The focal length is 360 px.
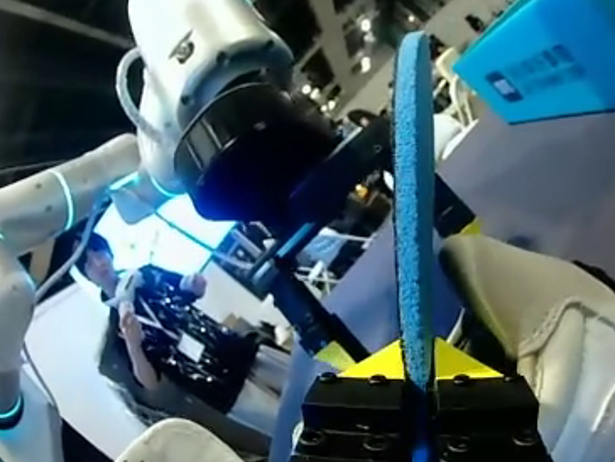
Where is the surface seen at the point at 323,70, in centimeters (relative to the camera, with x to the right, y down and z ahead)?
(18.0, -331.6, 693.6)

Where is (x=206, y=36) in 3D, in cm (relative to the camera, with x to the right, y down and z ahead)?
(-7.7, -12.4, 20.8)

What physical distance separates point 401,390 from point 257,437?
2746mm

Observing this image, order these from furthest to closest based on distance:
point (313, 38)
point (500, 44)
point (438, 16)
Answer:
point (313, 38), point (438, 16), point (500, 44)

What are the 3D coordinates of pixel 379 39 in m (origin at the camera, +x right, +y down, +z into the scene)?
(1.278, -3.975, 6.565)

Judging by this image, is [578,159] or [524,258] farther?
[578,159]

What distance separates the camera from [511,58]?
0.332m

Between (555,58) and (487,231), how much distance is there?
202 mm

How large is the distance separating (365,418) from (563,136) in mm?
387

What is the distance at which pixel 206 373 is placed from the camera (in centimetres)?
135.0

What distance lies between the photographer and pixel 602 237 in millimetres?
178

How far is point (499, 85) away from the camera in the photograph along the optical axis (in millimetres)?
415

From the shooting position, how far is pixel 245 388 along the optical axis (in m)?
1.312

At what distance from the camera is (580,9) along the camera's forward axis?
0.176 metres

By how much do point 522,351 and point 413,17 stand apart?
25.948ft

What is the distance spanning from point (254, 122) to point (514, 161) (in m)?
0.378

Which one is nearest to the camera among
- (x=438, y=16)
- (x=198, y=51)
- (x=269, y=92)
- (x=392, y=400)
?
(x=392, y=400)

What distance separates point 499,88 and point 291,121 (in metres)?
0.405

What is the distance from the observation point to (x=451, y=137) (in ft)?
4.932

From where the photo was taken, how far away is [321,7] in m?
6.239

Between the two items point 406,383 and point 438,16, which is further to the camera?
point 438,16

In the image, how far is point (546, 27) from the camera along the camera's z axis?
9.13 inches

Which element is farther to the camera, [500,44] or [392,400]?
[500,44]
